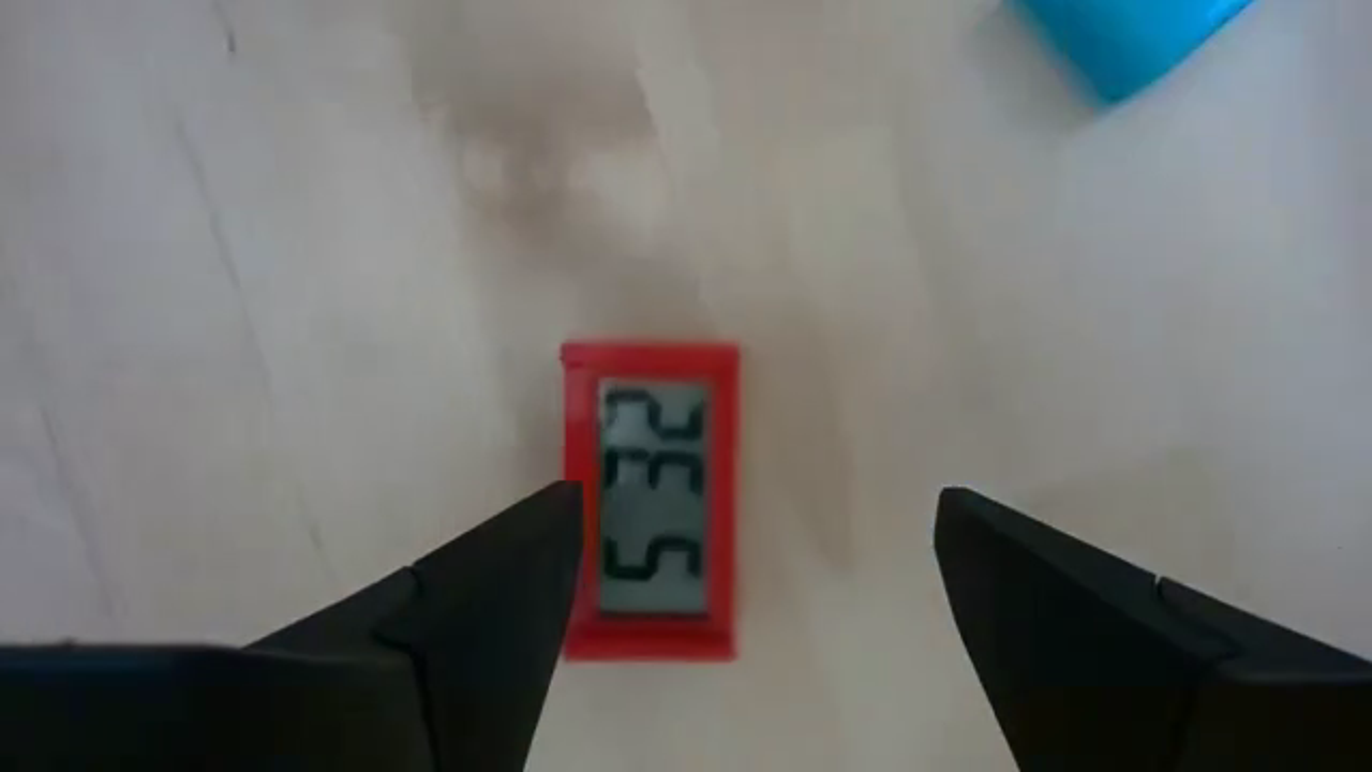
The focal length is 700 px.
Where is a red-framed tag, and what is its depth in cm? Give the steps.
Pixel: (650, 399)
Edges: (650, 342), (650, 657)
Apparent size = 657 - 342 = 315 px
Physical size ≈ 6.1 cm
Depth = focal length · physical size / apparent size = 700 · 6.1 / 315 = 13.6 cm
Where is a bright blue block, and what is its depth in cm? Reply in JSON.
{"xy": [1126, 39], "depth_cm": 13.3}
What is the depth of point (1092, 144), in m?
0.15
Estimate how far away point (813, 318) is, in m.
0.15
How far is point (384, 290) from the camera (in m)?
0.15
